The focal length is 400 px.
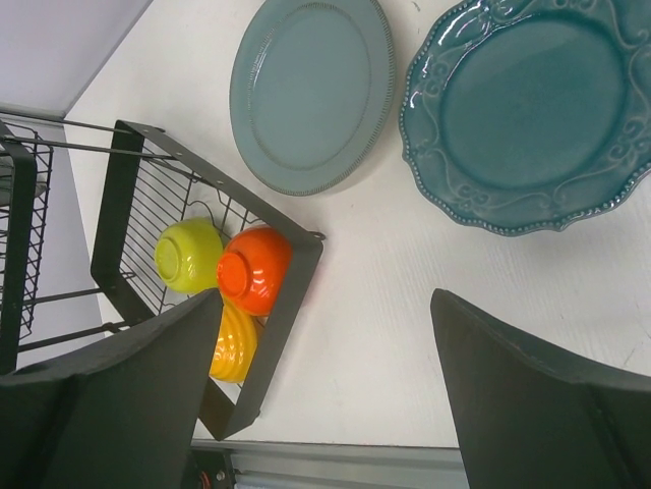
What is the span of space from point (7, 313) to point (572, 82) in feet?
1.842

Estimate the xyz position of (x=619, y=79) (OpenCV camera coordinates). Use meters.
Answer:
(0.207, -0.120, 0.277)

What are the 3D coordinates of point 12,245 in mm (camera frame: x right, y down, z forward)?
(-304, -5, 380)

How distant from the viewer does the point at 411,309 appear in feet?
1.307

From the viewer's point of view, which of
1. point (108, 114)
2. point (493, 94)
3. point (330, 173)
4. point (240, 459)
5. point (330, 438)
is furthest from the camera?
point (108, 114)

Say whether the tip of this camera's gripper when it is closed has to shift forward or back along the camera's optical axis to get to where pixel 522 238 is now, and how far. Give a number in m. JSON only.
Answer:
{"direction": "forward", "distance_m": 0.181}

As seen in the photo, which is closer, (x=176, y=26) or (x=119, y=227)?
(x=176, y=26)

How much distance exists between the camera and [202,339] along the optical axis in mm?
128

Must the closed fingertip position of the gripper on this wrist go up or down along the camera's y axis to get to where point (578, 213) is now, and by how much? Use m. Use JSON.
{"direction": "up", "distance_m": 0.044}

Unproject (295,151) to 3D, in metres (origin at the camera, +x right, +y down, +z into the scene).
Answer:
(-0.034, -0.109, 0.439)

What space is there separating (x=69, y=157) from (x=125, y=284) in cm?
43.4

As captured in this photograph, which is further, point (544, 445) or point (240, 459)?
point (240, 459)

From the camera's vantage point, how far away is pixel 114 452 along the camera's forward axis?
0.076 metres

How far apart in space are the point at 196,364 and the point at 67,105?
3.297 ft

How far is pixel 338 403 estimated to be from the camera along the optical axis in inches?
18.41

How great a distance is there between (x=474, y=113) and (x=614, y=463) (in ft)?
1.085

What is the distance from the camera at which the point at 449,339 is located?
0.415 ft

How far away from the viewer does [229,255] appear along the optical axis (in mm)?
434

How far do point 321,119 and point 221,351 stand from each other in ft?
0.997

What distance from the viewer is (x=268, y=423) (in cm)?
54.7

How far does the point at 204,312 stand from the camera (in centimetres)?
13.0

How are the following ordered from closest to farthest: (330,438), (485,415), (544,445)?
(544,445)
(485,415)
(330,438)

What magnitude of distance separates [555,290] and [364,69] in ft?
0.856

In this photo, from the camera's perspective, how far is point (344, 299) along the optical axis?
44.9 centimetres

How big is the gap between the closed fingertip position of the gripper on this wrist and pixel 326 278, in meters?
0.313

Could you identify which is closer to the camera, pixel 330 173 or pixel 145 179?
pixel 330 173

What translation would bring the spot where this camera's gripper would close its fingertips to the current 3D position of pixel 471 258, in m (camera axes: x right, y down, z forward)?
(0.132, -0.010, 0.208)
